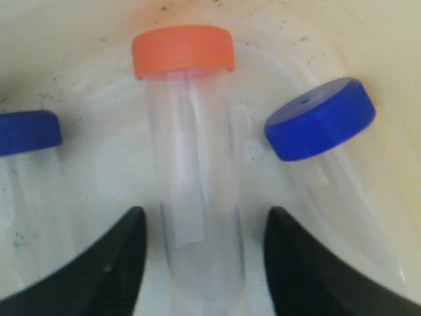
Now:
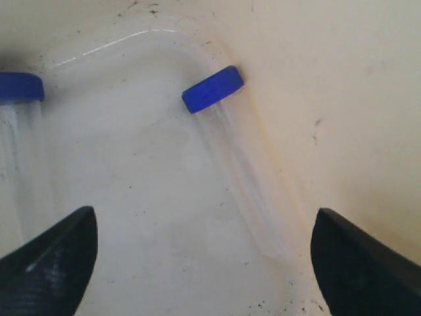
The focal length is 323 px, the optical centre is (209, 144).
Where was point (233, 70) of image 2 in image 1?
[355, 87]
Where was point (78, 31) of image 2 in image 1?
[104, 39]
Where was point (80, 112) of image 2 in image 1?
[115, 154]
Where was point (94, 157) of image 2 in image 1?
hidden
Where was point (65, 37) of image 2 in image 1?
[86, 49]
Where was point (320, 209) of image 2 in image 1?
on the gripper
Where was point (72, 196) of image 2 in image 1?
hidden
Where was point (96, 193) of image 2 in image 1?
hidden
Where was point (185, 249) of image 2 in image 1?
out of view
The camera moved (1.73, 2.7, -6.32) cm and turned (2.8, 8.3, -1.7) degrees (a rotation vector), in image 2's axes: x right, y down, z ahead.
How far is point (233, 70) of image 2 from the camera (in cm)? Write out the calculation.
In image 1: (355, 87)
Lens distortion: small
Corrected for the turn = (355, 87) rotated by (-2.8, -8.3, 1.7) degrees = (302, 109)
Shift in x = 302 − 233 = 69 px
Pixels from centre = 302 − 209 = 93 px
Depth = (focal length × move right − pixels from centre × move ahead) / shift = (323 × 1.73 − 93 × (-6.32)) / 69 = (558.79 − (-587.76)) / 69 = 1146.55 / 69 = 16.6 cm
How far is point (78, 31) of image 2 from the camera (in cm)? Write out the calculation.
In image 1: (104, 39)
Lens distortion: small
Corrected for the turn = (104, 39) rotated by (-2.8, -8.3, 1.7) degrees = (55, 47)
Shift in x = 55 − 78 = -23 px
Pixels from centre = 55 − 209 = -154 px
Depth = (focal length × move right − pixels from centre × move ahead) / shift = (323 × 1.73 − (-154) × (-6.32)) / (-23) = (558.79 − 973.28) / (-23) = -414.49 / (-23) = 18.0 cm
